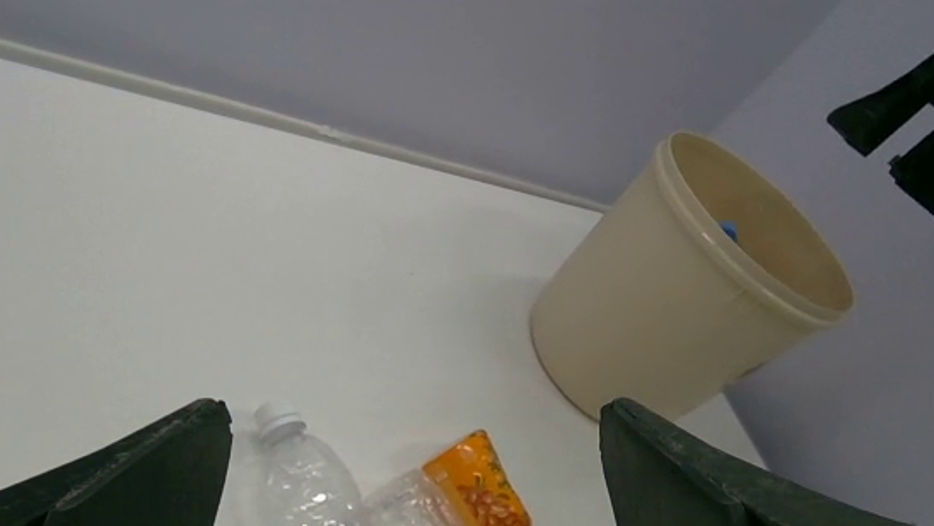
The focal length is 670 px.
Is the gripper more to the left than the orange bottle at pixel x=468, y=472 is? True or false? True.
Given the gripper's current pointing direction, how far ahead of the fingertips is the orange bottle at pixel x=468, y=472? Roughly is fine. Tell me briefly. 160mm or so.
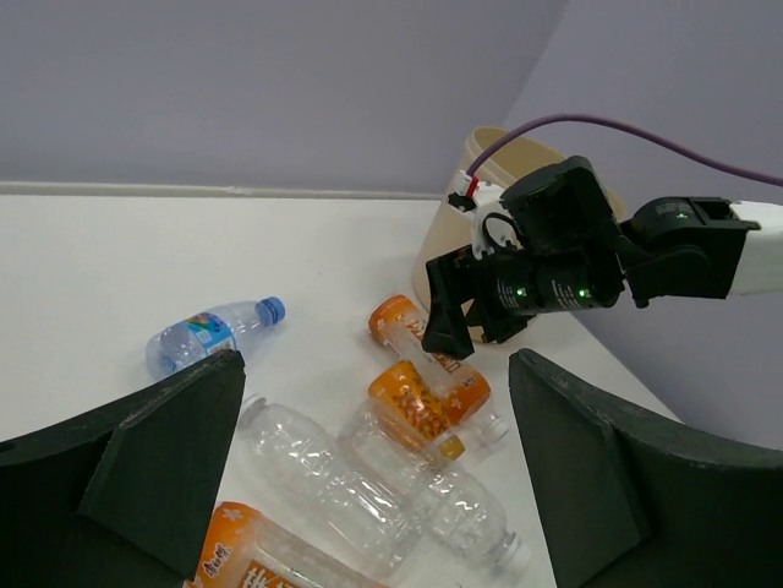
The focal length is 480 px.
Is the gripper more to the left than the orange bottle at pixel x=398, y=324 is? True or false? True.
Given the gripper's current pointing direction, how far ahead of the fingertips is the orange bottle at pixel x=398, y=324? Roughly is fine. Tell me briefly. 268mm or so.
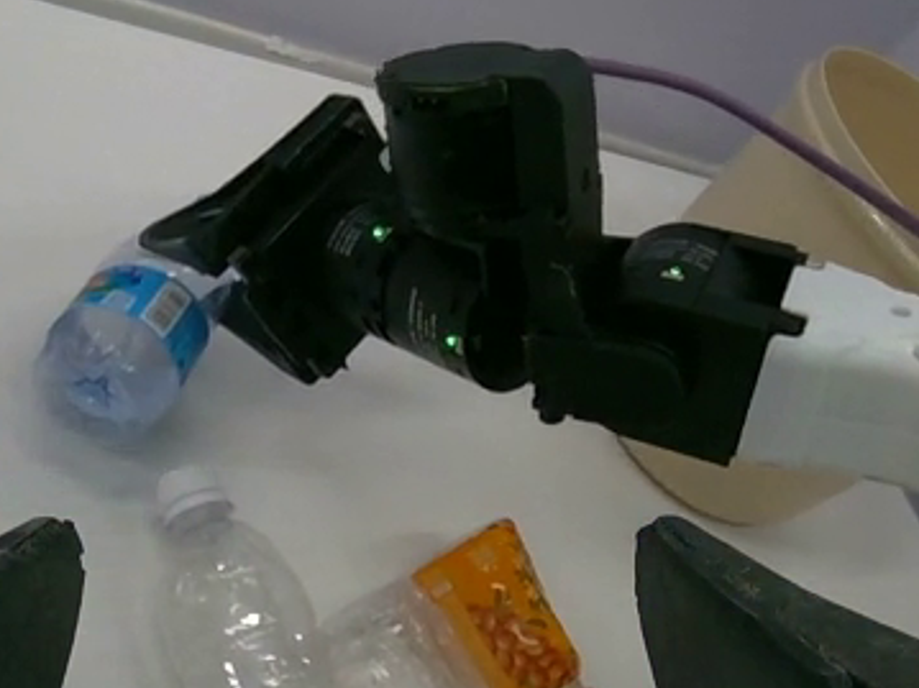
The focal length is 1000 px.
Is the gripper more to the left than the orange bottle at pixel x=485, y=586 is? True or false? True.
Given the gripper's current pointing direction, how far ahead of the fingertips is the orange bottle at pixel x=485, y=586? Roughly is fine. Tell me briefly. 168mm or so.
